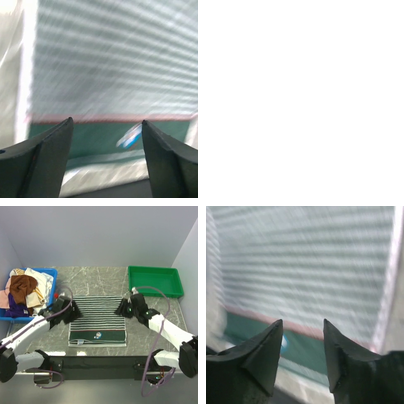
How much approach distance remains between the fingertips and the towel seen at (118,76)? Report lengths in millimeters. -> roughly 111 mm
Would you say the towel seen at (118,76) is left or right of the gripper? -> right
